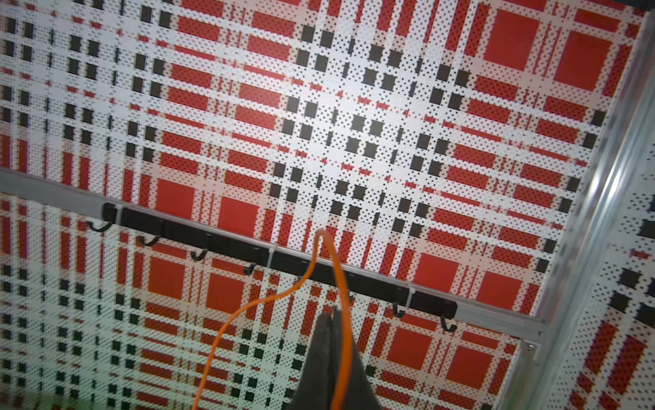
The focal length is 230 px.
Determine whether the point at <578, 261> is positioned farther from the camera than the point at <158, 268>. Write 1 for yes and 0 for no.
0
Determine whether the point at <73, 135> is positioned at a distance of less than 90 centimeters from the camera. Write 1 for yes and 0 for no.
1
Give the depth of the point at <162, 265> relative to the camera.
The point at <162, 265> lies at roughly 43.2 centimeters from the camera.
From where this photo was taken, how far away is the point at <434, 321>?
The camera depth at the point at <434, 321> is 41.8 centimeters.
